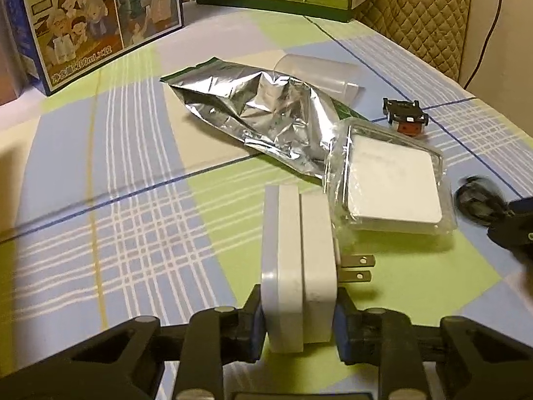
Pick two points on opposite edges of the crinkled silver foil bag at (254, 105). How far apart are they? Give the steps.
Real span ≈ 5.9 cm
Edge pixels: (236, 139), (273, 71)
Span in the image = √((273 − 236)² + (139 − 71)²) = 77 px
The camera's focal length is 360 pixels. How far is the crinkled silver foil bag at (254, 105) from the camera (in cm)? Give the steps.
Depth = focal length × real span / span in the image = 360 × 5.9 / 77 = 27.6 cm
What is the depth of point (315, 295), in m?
0.123
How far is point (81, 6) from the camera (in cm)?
31.5
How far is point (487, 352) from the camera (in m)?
0.079
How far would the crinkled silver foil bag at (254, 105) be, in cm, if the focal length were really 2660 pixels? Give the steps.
Depth = focal length × real span / span in the image = 2660 × 5.9 / 77 = 203.8 cm
